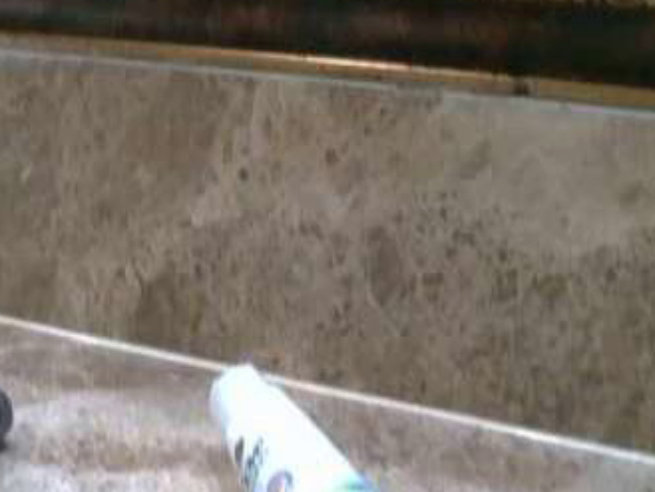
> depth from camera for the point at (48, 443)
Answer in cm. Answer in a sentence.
I'd say 29.0 cm.
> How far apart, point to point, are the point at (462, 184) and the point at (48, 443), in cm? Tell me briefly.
21.6 cm
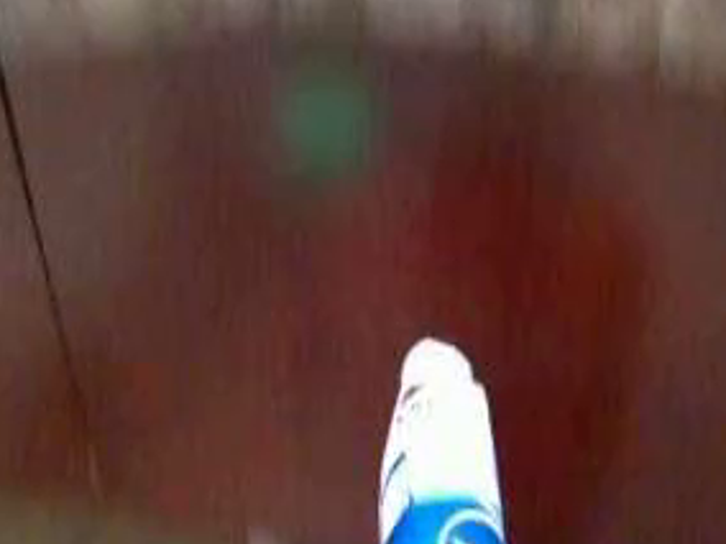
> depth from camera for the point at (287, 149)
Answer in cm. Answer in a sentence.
I'd say 47.1 cm.
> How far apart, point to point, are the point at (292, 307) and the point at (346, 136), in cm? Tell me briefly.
11.3 cm
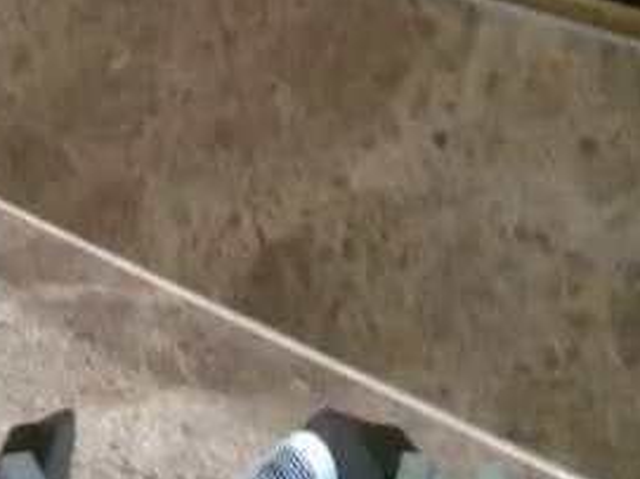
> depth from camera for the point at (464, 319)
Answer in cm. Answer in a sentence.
I'd say 30.9 cm.
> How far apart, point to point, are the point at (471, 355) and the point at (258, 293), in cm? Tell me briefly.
8.7 cm
